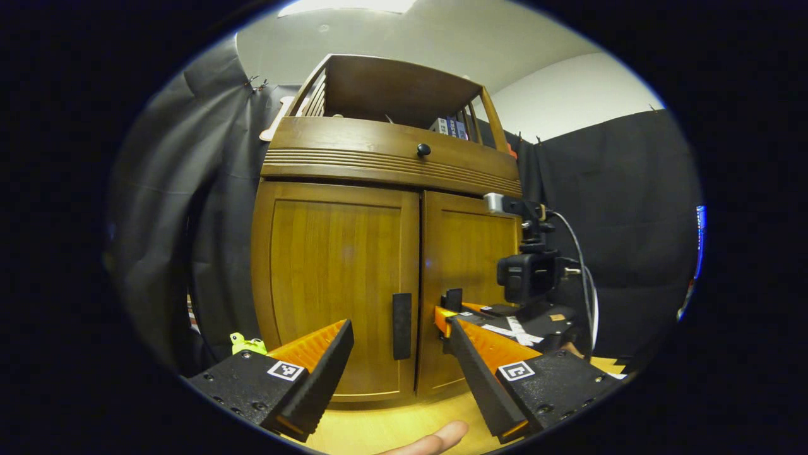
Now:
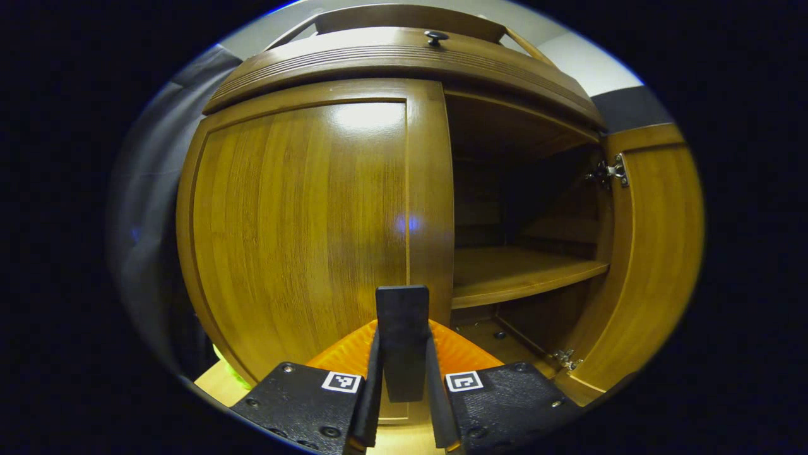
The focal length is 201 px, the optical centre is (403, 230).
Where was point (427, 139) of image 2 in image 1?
[408, 231]
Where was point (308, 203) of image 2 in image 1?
[356, 259]
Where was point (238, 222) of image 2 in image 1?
[313, 265]
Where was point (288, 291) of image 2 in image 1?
[342, 299]
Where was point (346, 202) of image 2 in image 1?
[374, 259]
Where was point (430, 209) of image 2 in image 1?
[408, 263]
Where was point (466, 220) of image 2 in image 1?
hidden
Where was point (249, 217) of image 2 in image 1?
[321, 263]
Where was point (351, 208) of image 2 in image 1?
[376, 262]
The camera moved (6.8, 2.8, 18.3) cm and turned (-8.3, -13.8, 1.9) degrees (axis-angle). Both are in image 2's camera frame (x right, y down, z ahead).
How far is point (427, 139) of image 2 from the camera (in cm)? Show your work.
Match in image 1: (408, 231)
Lens distortion: too large to triangulate
Depth by eye: about 12.9 cm
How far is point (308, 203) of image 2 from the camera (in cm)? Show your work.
Match in image 1: (356, 259)
Lens distortion: too large to triangulate
Depth by eye: about 12.6 cm
